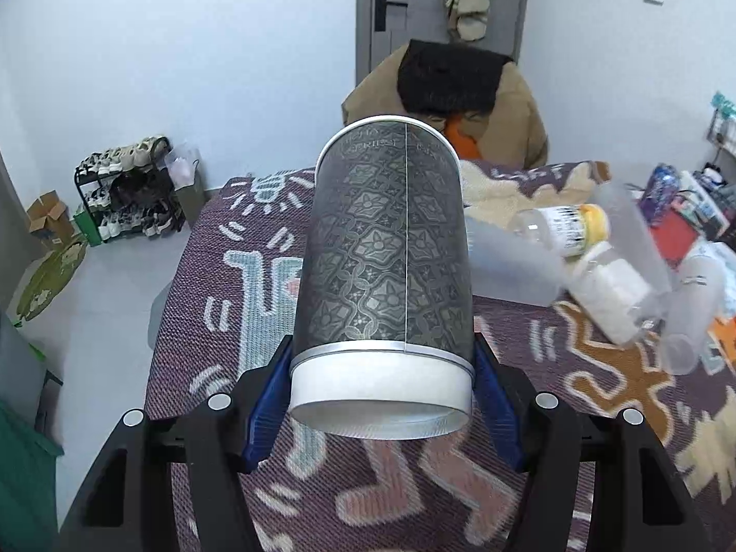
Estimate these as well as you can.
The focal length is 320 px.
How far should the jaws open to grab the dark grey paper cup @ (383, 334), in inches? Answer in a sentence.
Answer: Measured across, the dark grey paper cup @ (383, 334) comes to 2.5 inches.
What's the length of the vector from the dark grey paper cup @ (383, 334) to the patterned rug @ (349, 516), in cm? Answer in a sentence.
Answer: The direct distance between the dark grey paper cup @ (383, 334) and the patterned rug @ (349, 516) works out to 17.0 centimetres.
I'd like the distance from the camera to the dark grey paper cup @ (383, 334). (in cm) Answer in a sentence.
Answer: The dark grey paper cup @ (383, 334) appears at a camera distance of 9.3 centimetres.
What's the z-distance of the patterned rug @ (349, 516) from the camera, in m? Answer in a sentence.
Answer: The patterned rug @ (349, 516) has a depth from the camera of 0.163 metres.
